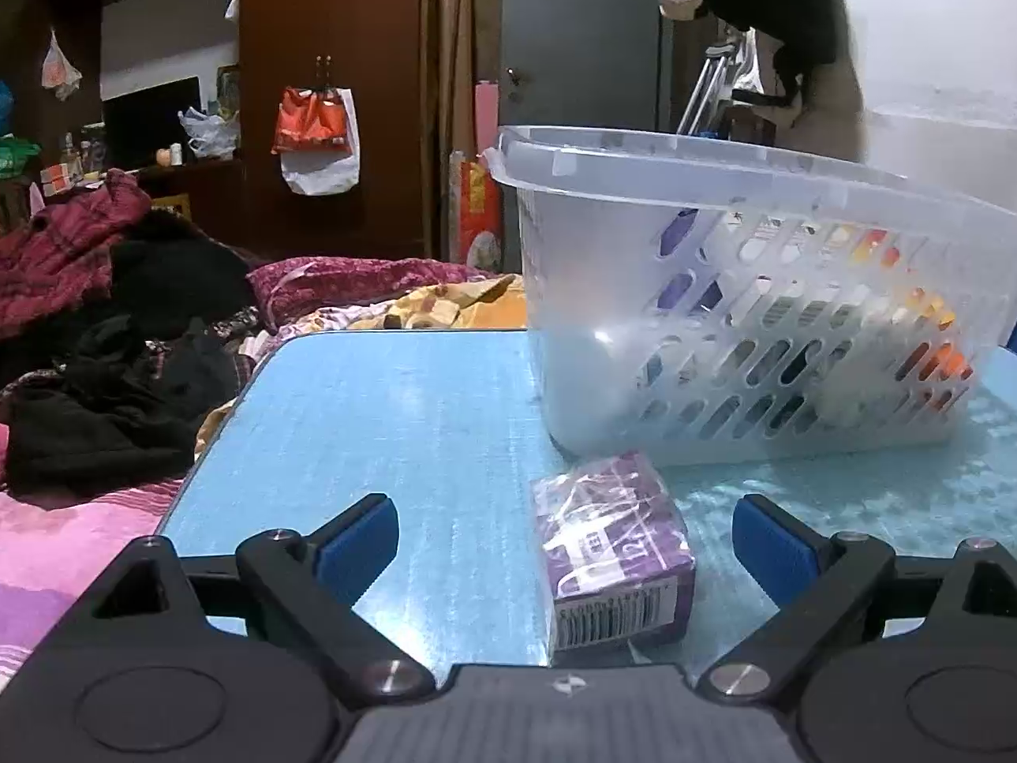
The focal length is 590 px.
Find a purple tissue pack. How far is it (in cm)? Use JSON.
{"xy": [618, 558], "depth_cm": 15.8}
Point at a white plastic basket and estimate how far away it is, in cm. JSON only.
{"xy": [728, 301], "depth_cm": 21.0}
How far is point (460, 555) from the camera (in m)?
0.20
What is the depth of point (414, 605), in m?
0.17
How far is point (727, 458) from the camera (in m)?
0.25
